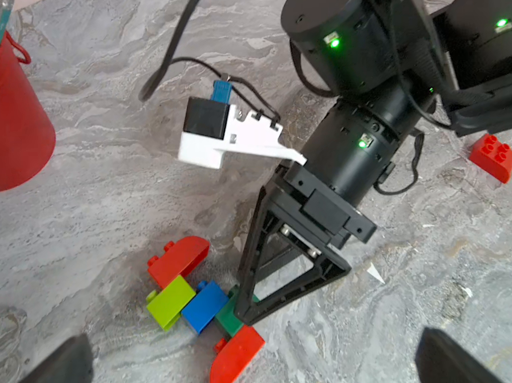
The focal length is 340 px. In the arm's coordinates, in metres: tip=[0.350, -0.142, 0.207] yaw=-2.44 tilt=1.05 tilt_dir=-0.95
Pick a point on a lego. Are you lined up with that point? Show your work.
Lego: pixel (195, 306)
Spot straight below the gripper: (221, 372)
Gap right in the picture ≈ -0.022 m
Gap up in the picture ≈ 0.039 m
Picture right, in the arm's axes = (cos(yaw), sin(yaw)) = (cos(-2.44), sin(-2.44)) = (-0.764, -0.645)
Picture up, in the arm's axes = (-sin(yaw), cos(yaw)) = (0.645, -0.764)
Move = gap right * picture right + gap up * picture up = -0.022 * (-0.764, -0.645) + 0.039 * (0.645, -0.764) = (0.042, -0.016) m
New position = tip + move = (0.350, -0.142) + (0.042, -0.016) = (0.392, -0.158) m
Length of the move = sqrt(0.042^2 + (-0.016)^2) = 0.045 m
Lined up (within 0.02 m)? 0.045 >= 0.02, so no
